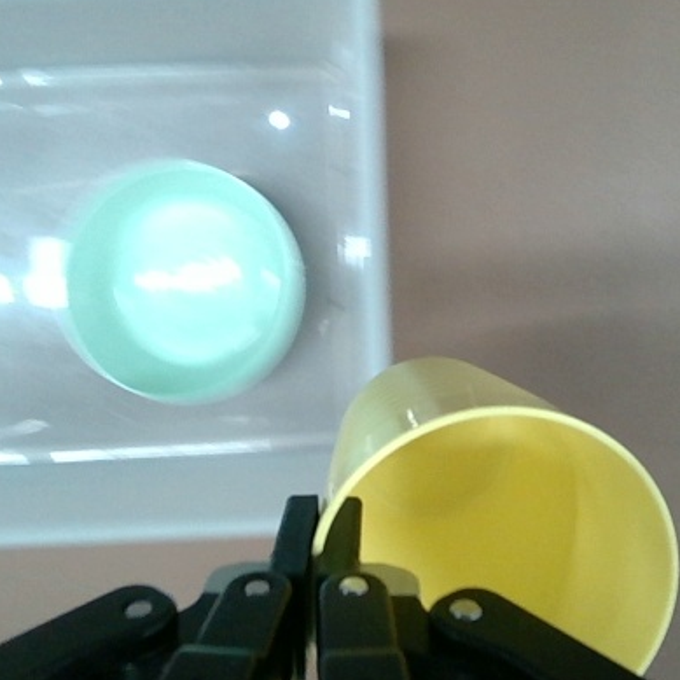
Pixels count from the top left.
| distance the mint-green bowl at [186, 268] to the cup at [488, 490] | 0.228 meters |
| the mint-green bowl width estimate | 0.126 meters |
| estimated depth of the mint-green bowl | 0.382 meters |
